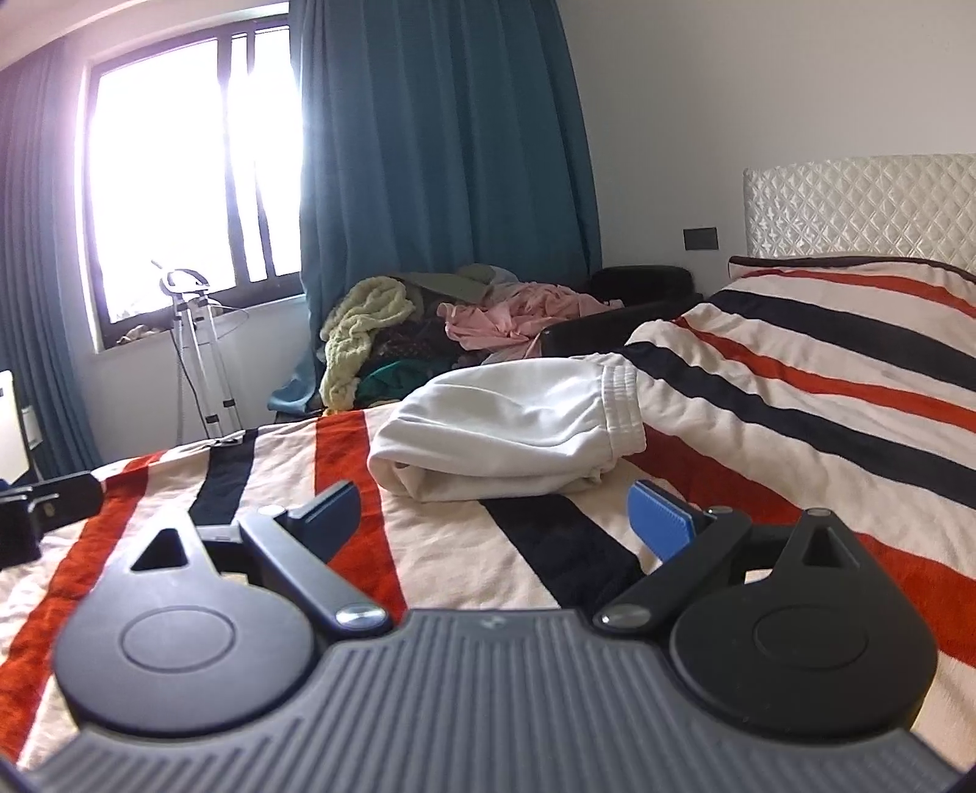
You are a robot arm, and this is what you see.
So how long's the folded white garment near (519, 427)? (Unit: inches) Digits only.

12.5

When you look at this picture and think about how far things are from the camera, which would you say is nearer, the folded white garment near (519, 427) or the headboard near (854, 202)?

folded white garment

